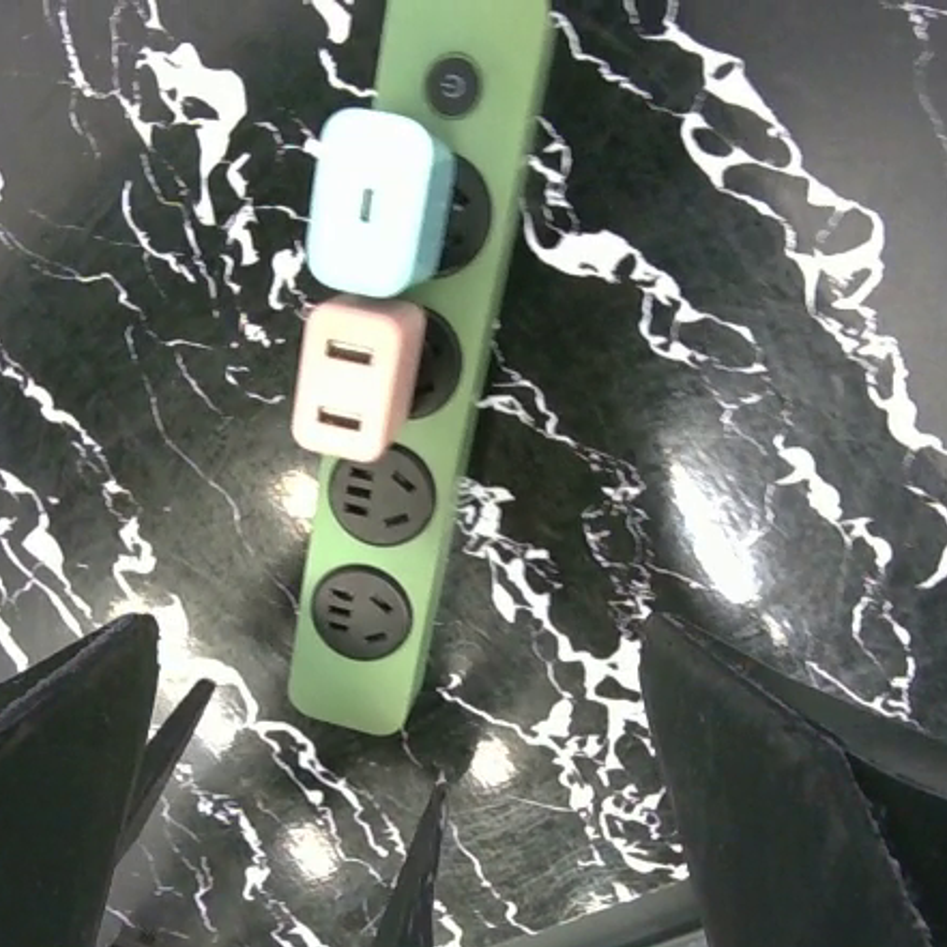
How should I move, left or right, to get my gripper in line with the socket strip at pixel <505, 37>?
Right.
Is the gripper pointing at the teal rounded plastic plug at pixel <385, 172> tightly enough, meaning within 1.2 cm?
No.
What is the distance between the camera and the teal rounded plastic plug at pixel <385, 172>?
20.4 cm.
Moving forward 10 cm along where it's aimed, does the hand stay short of the socket strip at pixel <505, 37>?
Yes.
